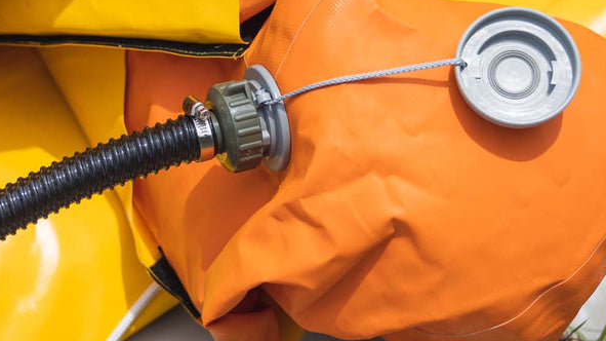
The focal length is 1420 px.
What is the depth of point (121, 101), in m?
1.061
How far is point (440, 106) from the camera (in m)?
0.847
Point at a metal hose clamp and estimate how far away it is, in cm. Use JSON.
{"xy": [202, 126], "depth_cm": 88.3}
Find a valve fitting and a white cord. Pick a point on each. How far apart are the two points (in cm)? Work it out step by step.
Valve fitting: at (244, 122), depth ≈ 87.8 cm
White cord: at (367, 75), depth ≈ 85.1 cm
Offset across the image ≈ 7.9 cm
Depth offset = 87.8 − 85.1 = 2.7 cm
Distance = √(offset across the image² + depth offset²) = √(7.9² + 2.7²) = 8.3 cm
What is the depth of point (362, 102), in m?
0.850
